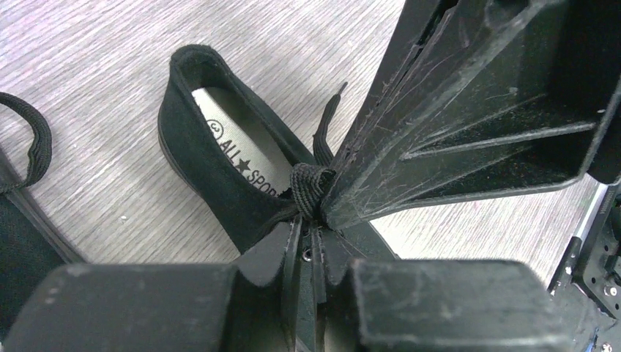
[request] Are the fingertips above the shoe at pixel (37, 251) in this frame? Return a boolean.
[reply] true
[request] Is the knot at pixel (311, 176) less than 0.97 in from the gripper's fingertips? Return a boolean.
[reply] false
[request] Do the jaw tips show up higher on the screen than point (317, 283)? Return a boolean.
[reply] true
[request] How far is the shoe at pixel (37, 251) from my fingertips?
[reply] 12 cm
